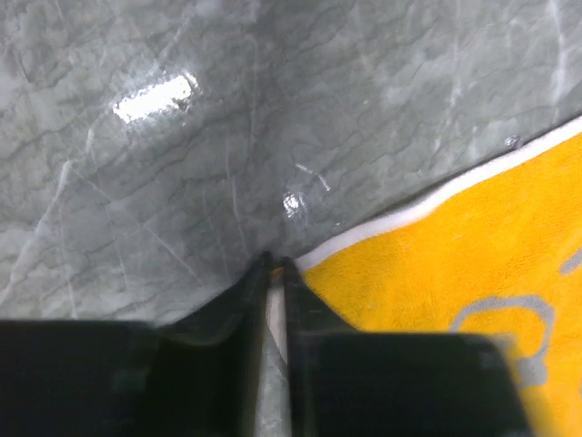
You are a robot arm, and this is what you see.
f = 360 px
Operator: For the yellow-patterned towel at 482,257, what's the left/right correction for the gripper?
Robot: It's 10cm to the right.
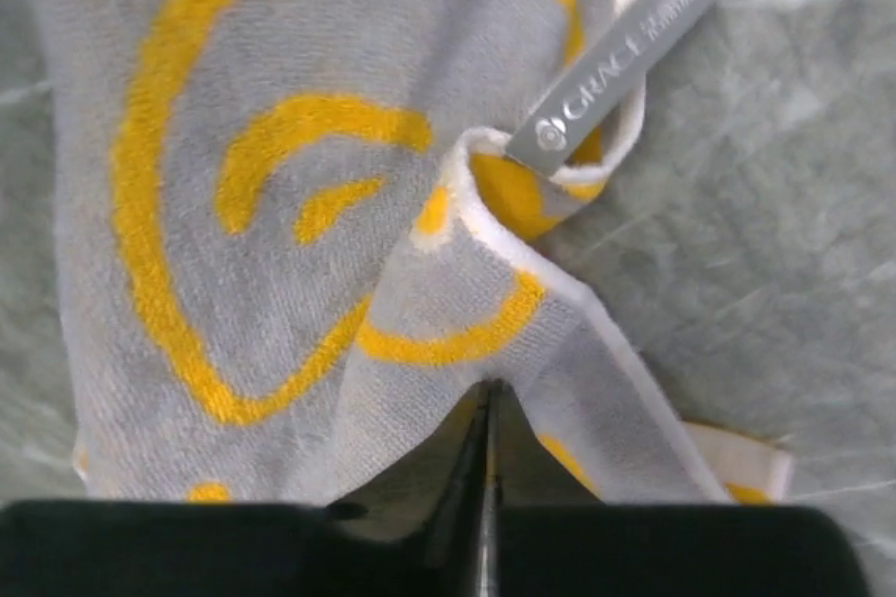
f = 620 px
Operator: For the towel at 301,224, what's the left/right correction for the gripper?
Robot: It's 5cm to the left.
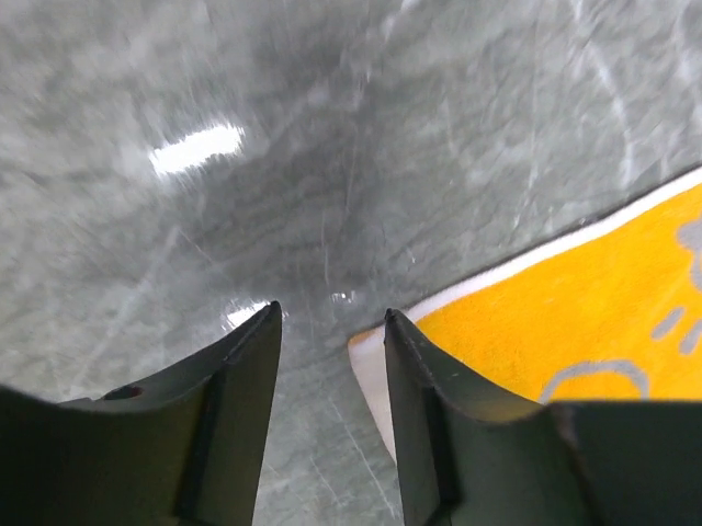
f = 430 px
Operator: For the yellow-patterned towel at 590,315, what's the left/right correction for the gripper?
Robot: It's 12cm to the right.
